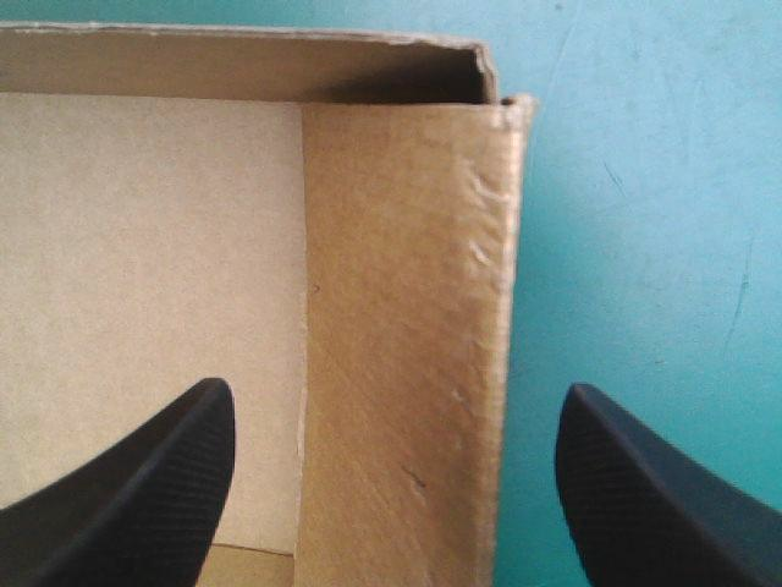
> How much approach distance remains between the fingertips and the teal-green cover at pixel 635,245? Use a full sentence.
For the fingertips to be even with the teal-green cover at pixel 635,245, the arm must advance 8.2 centimeters.
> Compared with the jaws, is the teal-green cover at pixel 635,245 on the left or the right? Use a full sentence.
The teal-green cover at pixel 635,245 lies to the gripper's right.
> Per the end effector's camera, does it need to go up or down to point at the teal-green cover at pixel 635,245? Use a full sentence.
As shown by the wrist cam, the gripper reaches the teal-green cover at pixel 635,245 in aim by moving up.
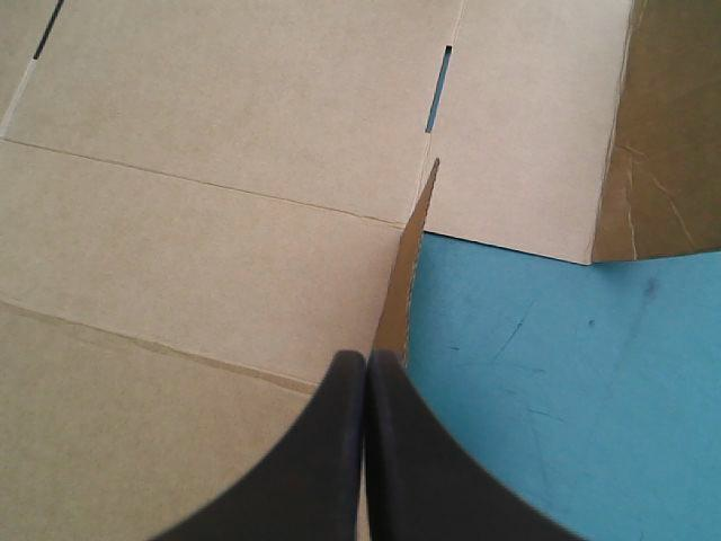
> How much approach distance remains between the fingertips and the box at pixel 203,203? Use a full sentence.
For the fingertips to be even with the box at pixel 203,203, the arm must advance 23.1 centimeters.
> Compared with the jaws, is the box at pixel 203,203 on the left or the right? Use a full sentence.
The box at pixel 203,203 lies to the gripper's left.
